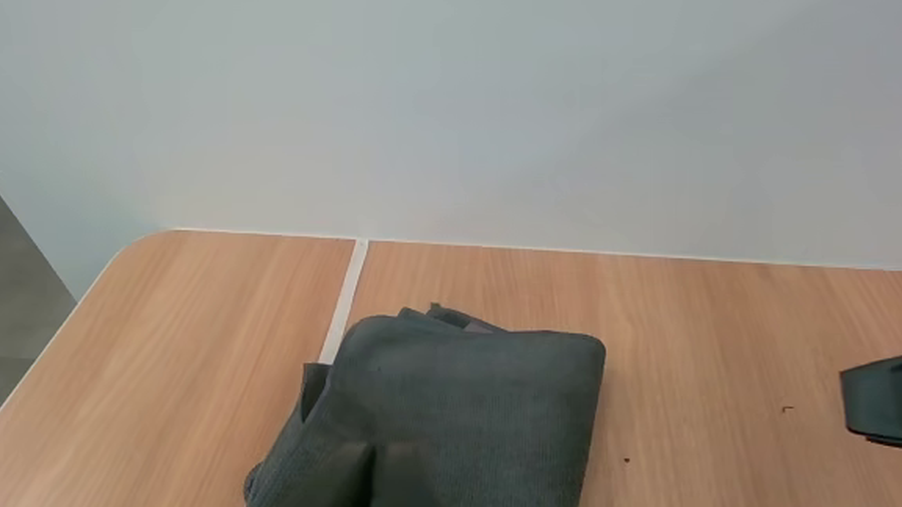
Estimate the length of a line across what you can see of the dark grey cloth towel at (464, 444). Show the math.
True size ~ 17.9 cm
Endpoints: (294, 409), (584, 470)
Apparent size = sqrt((584 - 294)**2 + (470 - 409)**2) = 296 px
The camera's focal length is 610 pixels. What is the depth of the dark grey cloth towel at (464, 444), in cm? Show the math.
Depth = focal length * true size / apparent size = 610 * 17.9 / 296 = 36.9 cm
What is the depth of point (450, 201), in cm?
49.3
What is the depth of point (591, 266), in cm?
50.1
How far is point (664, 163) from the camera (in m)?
0.44
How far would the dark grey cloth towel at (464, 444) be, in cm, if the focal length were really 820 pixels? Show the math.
Depth = focal length * true size / apparent size = 820 * 17.9 / 296 = 49.6 cm
